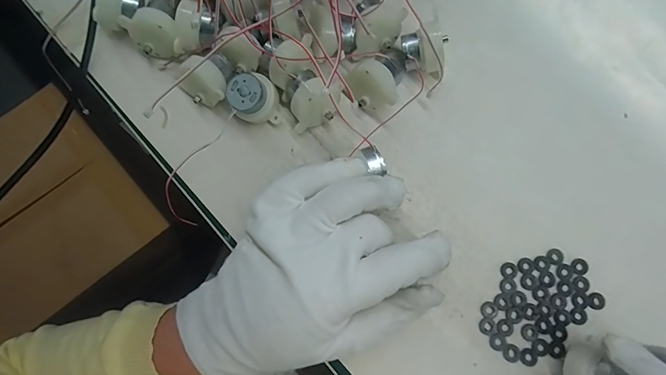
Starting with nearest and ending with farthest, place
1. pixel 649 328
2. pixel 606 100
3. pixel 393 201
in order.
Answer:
pixel 393 201, pixel 649 328, pixel 606 100

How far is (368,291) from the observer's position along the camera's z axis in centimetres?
19.5

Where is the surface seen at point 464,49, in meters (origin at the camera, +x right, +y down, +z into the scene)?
(0.095, -0.100, 0.280)

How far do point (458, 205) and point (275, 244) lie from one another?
132 millimetres

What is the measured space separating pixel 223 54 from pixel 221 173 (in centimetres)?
7.8

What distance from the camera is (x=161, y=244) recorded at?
47.0cm

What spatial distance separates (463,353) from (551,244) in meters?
0.093

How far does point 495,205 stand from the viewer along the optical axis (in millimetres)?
262

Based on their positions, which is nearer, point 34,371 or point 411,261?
point 411,261

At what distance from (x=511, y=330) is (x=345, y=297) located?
126 millimetres

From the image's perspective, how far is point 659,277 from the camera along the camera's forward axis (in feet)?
0.845

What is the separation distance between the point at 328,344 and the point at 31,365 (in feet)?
0.738

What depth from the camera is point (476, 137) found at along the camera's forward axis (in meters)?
0.271

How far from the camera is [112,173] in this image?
0.512 m

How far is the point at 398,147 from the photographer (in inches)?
10.46

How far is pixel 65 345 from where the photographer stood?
257mm

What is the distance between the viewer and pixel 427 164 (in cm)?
26.5

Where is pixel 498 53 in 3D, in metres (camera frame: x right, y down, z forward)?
(0.120, -0.098, 0.282)

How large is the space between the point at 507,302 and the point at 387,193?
0.112 meters

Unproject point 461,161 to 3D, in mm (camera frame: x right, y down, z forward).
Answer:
(89, -18, 267)

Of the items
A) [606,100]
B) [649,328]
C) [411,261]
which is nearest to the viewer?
[411,261]

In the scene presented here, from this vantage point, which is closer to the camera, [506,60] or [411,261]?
[411,261]

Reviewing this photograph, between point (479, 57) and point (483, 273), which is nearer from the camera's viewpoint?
point (483, 273)
